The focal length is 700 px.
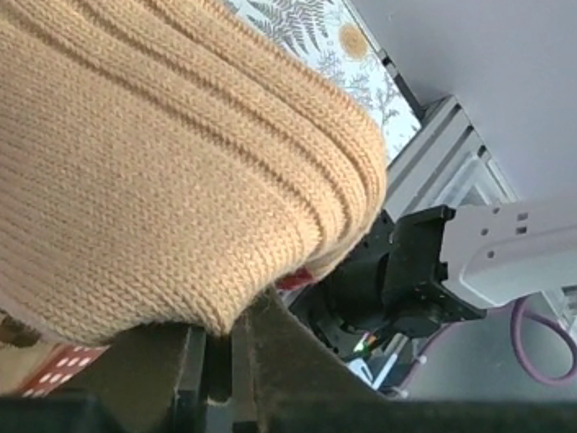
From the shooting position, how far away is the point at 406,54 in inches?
33.24

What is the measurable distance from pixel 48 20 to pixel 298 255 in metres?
0.058

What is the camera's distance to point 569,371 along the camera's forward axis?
84.1 cm

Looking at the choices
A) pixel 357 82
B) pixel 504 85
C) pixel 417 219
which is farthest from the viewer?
pixel 504 85

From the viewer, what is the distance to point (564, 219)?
454 mm

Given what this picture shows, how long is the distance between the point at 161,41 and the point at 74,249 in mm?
37

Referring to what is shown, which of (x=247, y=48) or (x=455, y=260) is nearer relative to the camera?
(x=247, y=48)

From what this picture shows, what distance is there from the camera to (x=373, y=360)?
2.172 feet

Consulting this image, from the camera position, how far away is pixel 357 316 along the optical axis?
607mm

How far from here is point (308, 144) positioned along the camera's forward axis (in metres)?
0.118

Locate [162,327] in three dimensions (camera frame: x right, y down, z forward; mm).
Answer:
(-18, 16, 100)

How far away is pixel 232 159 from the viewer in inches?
4.44

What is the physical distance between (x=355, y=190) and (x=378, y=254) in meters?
0.539

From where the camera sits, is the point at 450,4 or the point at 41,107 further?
the point at 450,4

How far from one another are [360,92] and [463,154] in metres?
0.166

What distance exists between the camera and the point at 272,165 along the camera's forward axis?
114 millimetres

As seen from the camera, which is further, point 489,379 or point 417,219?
point 489,379

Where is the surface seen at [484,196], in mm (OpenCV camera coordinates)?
(226, -24, 838)

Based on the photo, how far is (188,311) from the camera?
10.2cm

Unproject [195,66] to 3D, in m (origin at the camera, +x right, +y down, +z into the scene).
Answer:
(-0.016, -0.025, 0.115)

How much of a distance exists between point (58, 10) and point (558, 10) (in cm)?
70.9

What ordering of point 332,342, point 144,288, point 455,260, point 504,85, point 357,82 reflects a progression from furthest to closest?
point 504,85 → point 357,82 → point 332,342 → point 455,260 → point 144,288

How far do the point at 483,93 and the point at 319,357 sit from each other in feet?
2.583
